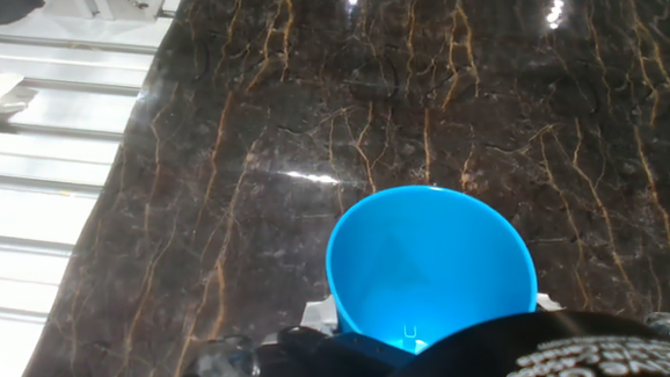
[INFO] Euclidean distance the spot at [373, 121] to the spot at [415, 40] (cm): 9.3
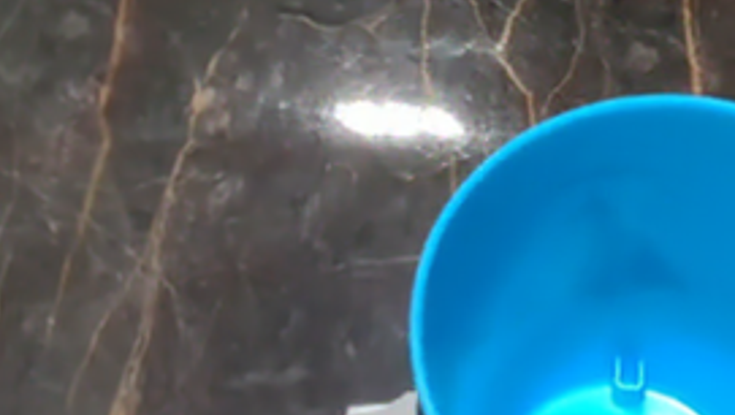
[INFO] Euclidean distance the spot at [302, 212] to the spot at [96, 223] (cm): 4.8
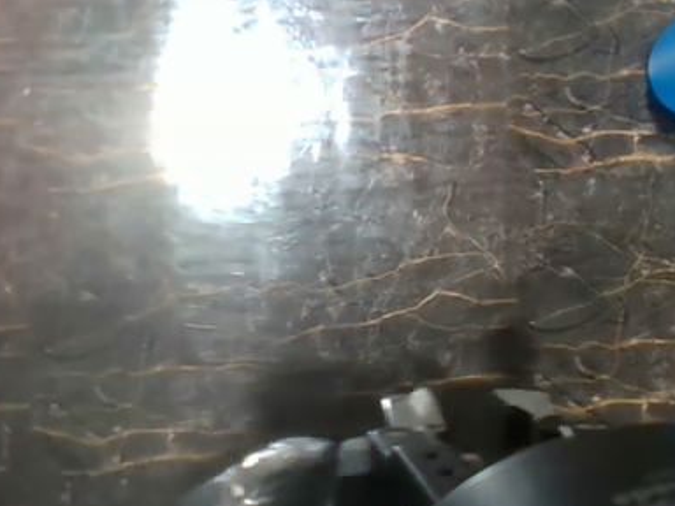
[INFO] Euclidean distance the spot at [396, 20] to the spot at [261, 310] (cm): 17.0
